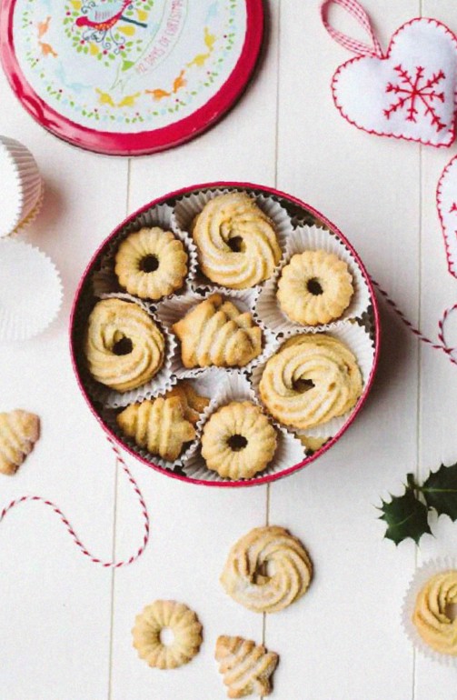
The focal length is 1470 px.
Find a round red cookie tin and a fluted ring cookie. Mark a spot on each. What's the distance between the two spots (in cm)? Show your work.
Round red cookie tin: pixel (345, 329), depth ≈ 90.1 cm
Fluted ring cookie: pixel (311, 381), depth ≈ 90.1 cm
Difference in the image plane ≈ 3.8 cm
Depth difference = 90.1 − 90.1 = 0.0 cm
Straight-line distance = √(difference in the image plane² + depth difference²) = √(3.8² + 0.0²) = 3.8 cm
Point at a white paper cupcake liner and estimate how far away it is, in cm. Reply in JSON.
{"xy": [362, 361], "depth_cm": 89.3}
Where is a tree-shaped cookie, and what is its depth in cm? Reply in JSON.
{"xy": [218, 335], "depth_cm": 88.8}
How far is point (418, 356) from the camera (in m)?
0.937
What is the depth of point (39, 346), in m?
0.959
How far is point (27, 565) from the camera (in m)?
0.950
